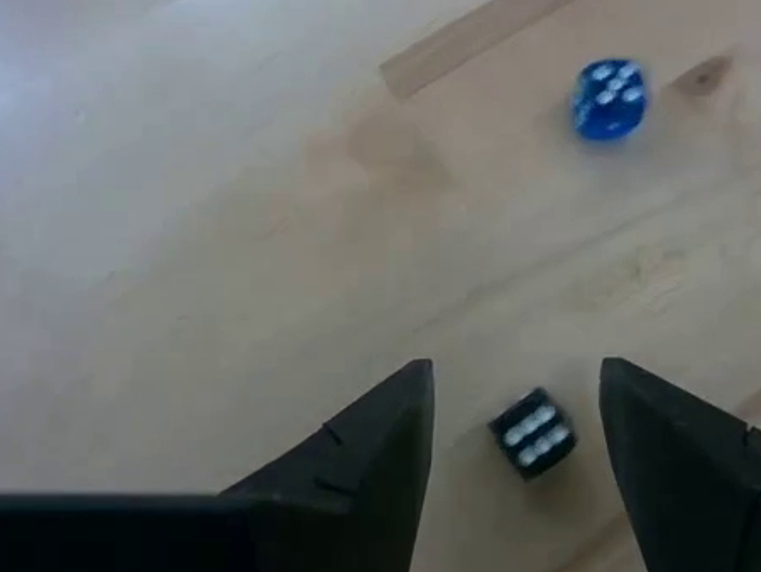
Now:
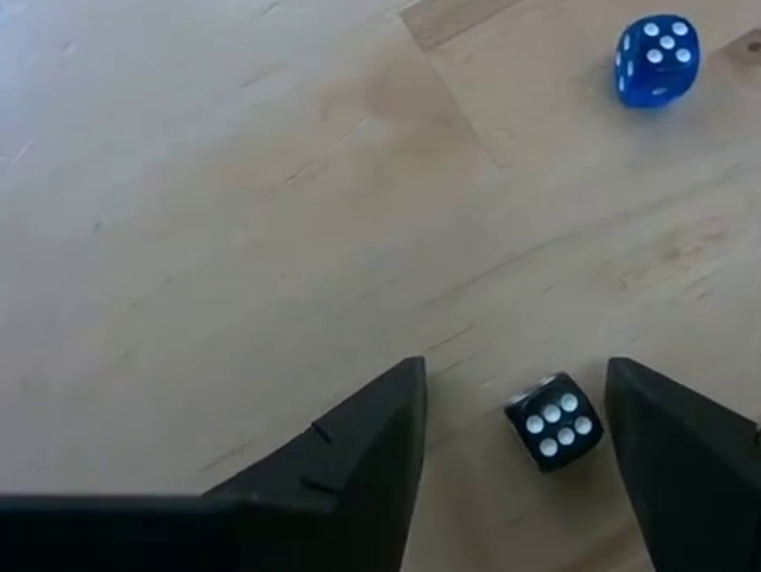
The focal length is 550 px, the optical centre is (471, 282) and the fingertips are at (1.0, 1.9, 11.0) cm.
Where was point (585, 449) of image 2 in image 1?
[559, 457]
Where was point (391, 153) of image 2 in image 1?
[372, 195]
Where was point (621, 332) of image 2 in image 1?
[595, 345]
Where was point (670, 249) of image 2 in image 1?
[633, 269]
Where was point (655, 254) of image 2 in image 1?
[619, 274]
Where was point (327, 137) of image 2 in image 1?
[313, 185]
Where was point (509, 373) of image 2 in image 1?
[493, 389]
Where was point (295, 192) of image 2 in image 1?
[286, 235]
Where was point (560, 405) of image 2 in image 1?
[536, 417]
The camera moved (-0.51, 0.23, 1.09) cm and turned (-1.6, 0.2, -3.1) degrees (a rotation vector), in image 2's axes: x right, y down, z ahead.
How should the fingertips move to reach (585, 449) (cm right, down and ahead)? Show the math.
In image 1: (559, 457)
Lens distortion: small
Without the rotation = (559, 457) rotated by (1.6, -0.2, 3.1) degrees = (547, 445)
Shift in x = 547 - 585 = -38 px
Pixels from centre = 547 - 471 = 76 px
Depth = (focal length * move right - pixels from centre * move ahead) / shift = (550 * (-0.51) - 76 * 1.09) / (-38) = (-280.5 - 82.84) / (-38) = -363.34 / (-38) = 9.6 cm
Right of the camera = (x - centre x) * depth / focal length = (585 - 471) * 9.6 / 550 = 2.0 cm
Down from the camera = (y - centre y) * depth / focal length = (449 - 282) * 9.6 / 550 = 2.9 cm
Offset = (right, down, depth) - fingertips = (2.0, 2.9, 9.6) - (1.0, 1.9, 11.0) = (1.0, 1.0, -1.4) cm
Between the fingers? yes
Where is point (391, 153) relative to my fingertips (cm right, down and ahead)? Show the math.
In image 1: (372, 195)
Lens distortion: small
Without the rotation = (372, 195) rotated by (1.6, -0.2, 3.1) degrees = (375, 174)
Shift in y = 174 - 153 = 21 px
Pixels from centre = 174 - 282 = -108 px
Depth = (focal length * move down - pixels from centre * move ahead) / shift = (550 * 0.23 - (-108) * 1.09) / 21 = (126.5 - (-117.72)) / 21 = 244.22 / 21 = 11.6 cm
Right of the camera = (x - centre x) * depth / focal length = (391 - 471) * 11.6 / 550 = -1.7 cm
Down from the camera = (y - centre y) * depth / focal length = (153 - 282) * 11.6 / 550 = -2.7 cm
Offset = (right, down, depth) - fingertips = (-1.7, -2.7, 11.6) - (1.0, 1.9, 11.0) = (-2.7, -4.6, 0.6) cm
Between the fingers? no
